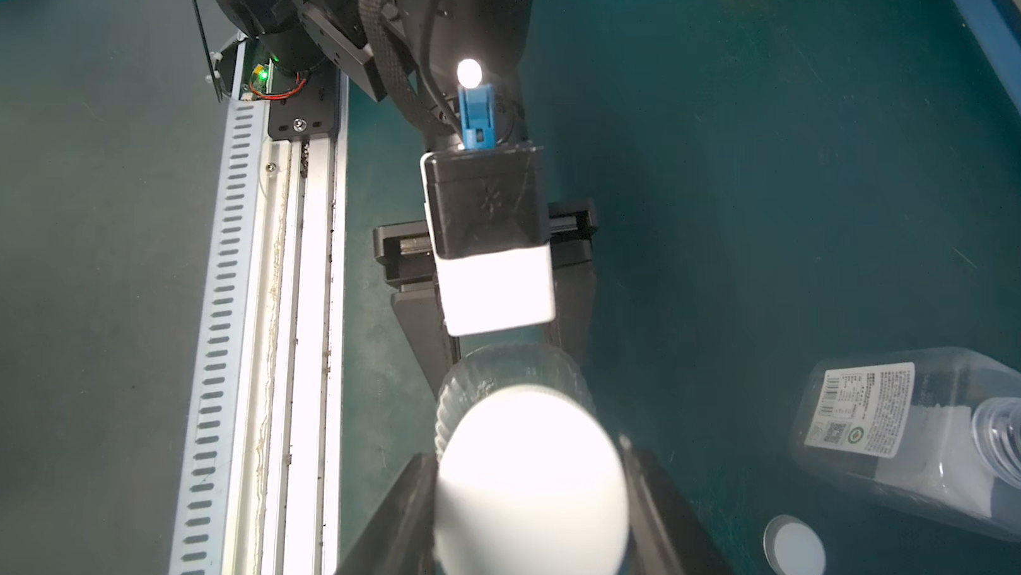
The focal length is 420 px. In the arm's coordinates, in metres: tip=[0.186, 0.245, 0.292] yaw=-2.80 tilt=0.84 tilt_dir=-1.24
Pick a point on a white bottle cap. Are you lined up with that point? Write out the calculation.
White bottle cap: pixel (528, 506)
Where the gripper would land if it went straight down: (539, 483)
Offset right in the image ≈ -0.003 m
Offset up in the image ≈ -0.002 m
Image right, in the arm's axes = (cos(yaw), sin(yaw)) = (cos(-2.80), sin(-2.80)) = (-0.942, -0.335)
Image up, in the arm's axes = (-sin(yaw), cos(yaw)) = (0.335, -0.942)
Move = offset right * image right + offset up * image up = -0.003 * (-0.942, -0.335) + (-0.002) * (0.335, -0.942) = (0.002, 0.003) m
New position = tip + move = (0.186, 0.245) + (0.002, 0.003) = (0.188, 0.248) m
Distance to move = sqrt(0.002^2 + 0.003^2) = 0.004 m
Lined up (within 0.02 m)? 0.004 < 0.02, so yes
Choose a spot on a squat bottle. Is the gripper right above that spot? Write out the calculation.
Squat bottle: pixel (932, 440)
Where the gripper would land if it went straight down: (539, 483)
Offset right in the image ≈ 0.229 m
Offset up in the image ≈ 0.005 m
Image right, in the arm's axes = (cos(yaw), sin(yaw)) = (cos(-2.80), sin(-2.80)) = (-0.942, -0.335)
Image up, in the arm's axes = (-sin(yaw), cos(yaw)) = (0.335, -0.942)
Move = offset right * image right + offset up * image up = 0.229 * (-0.942, -0.335) + 0.005 * (0.335, -0.942) = (-0.214, -0.081) m
New position = tip + move = (0.186, 0.245) + (-0.214, -0.081) = (-0.028, 0.164) m
Distance to move = sqrt((-0.214)^2 + (-0.081)^2) = 0.229 m
Lined up (within 0.02 m)? 0.229 >= 0.02, so no
